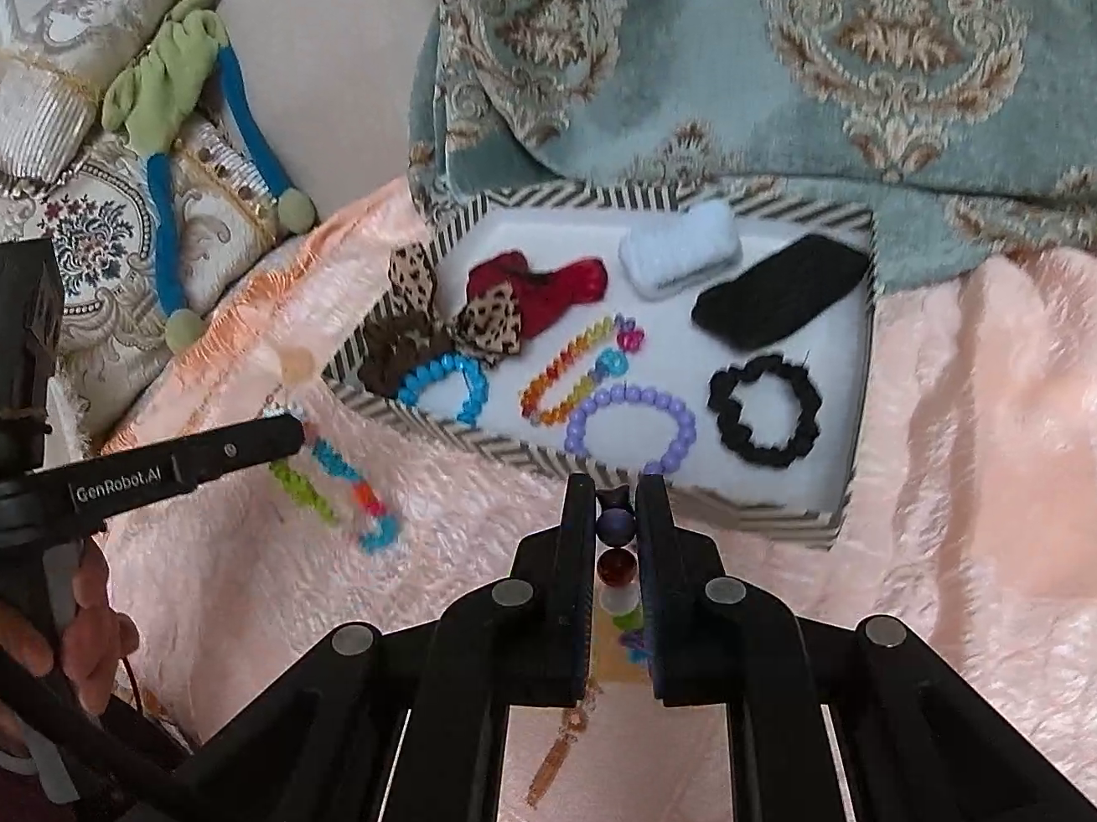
> Would the black scrunchie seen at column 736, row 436 get closer to the centre if the camera's view shifted right?
A) yes
B) no
A
> Would turning the camera to the left make the striped tray seen at column 788, row 524 drift toward the edge of the frame?
A) no
B) yes
B
> If a crop mistakenly cut the part of the striped tray seen at column 788, row 524 out of the photo, which half was kept, left or right?
A) left
B) right
A
